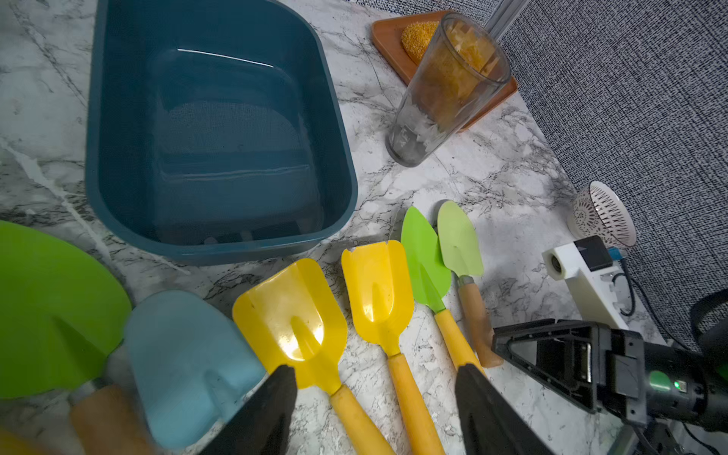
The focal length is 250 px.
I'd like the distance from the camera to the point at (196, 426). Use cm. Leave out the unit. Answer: 16.3
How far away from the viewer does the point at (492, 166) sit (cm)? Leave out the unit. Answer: 41.6
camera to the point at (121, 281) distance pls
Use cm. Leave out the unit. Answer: 17.8
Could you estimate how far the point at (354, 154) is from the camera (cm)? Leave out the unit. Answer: 30.4
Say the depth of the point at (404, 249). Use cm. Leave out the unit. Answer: 25.4
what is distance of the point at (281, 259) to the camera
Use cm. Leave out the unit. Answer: 22.5
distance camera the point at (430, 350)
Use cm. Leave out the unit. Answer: 25.5
